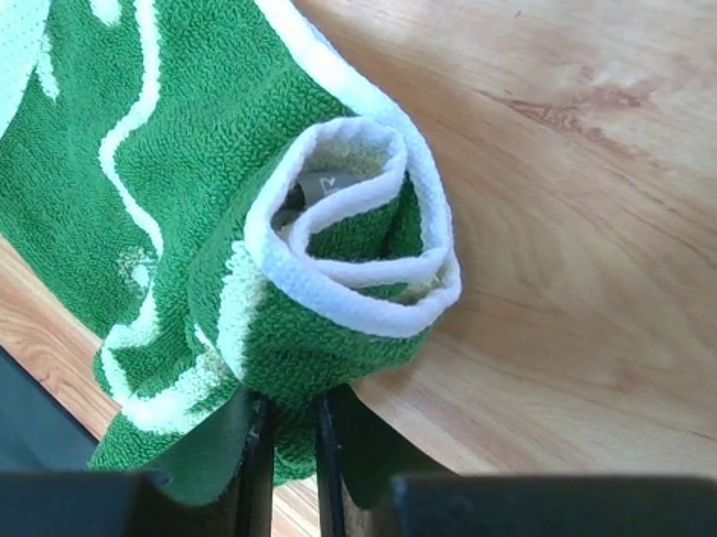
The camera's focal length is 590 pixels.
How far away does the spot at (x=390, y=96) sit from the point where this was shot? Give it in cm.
13.0
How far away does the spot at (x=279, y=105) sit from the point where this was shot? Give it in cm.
12.3
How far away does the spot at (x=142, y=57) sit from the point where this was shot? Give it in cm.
14.8
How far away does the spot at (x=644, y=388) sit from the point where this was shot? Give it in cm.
11.8
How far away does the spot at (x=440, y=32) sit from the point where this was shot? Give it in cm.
12.0
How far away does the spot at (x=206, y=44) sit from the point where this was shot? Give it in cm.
13.8
